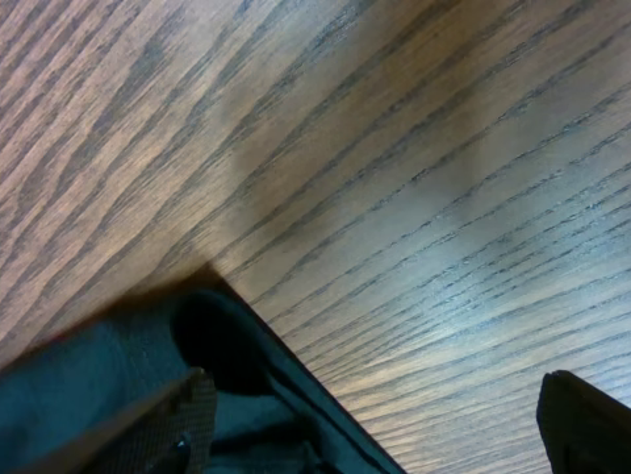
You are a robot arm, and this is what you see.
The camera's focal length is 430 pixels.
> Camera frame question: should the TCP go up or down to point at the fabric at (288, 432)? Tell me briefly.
Should be down.
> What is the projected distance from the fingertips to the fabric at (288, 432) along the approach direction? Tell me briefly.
About 5.0 cm along the axis.
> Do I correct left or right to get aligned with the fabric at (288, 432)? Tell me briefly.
Left!
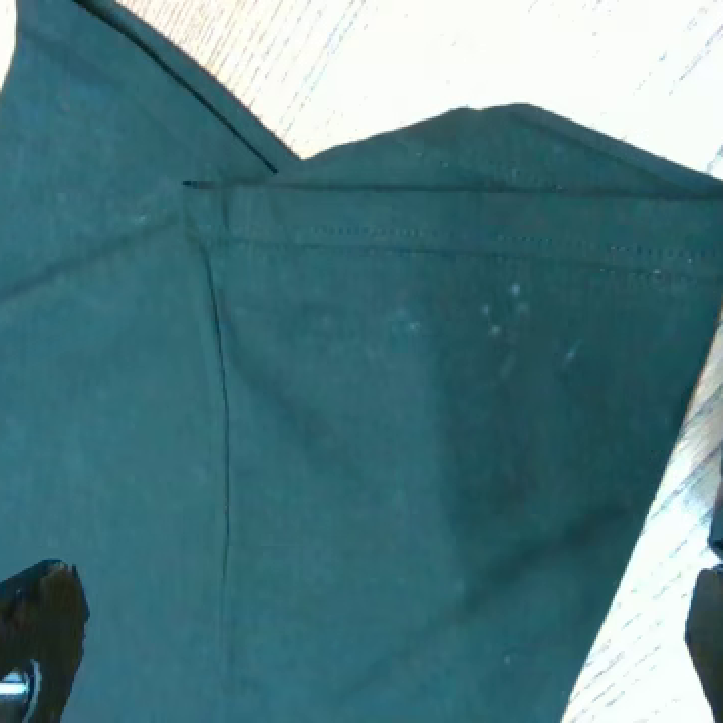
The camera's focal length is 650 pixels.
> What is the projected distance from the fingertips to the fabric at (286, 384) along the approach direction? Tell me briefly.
About 13.3 cm along the axis.
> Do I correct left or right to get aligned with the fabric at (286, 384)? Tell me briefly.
Left!
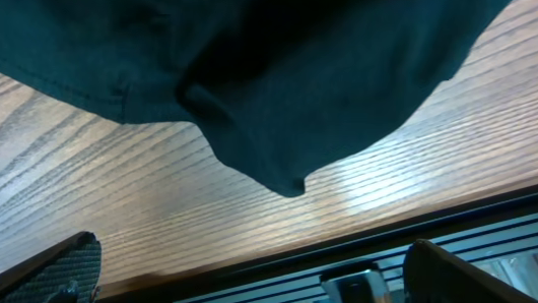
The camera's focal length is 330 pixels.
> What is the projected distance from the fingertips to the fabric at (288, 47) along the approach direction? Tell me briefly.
About 6.2 cm along the axis.
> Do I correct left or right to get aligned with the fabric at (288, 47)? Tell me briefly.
Right!
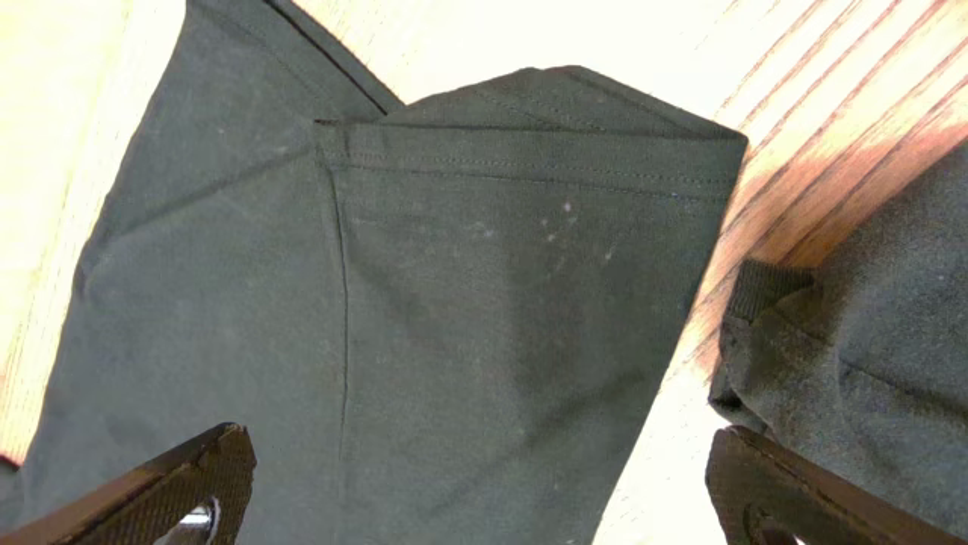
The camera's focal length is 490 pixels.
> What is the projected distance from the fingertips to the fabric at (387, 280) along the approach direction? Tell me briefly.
About 13.3 cm along the axis.
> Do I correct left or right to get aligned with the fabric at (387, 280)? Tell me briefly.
Left!
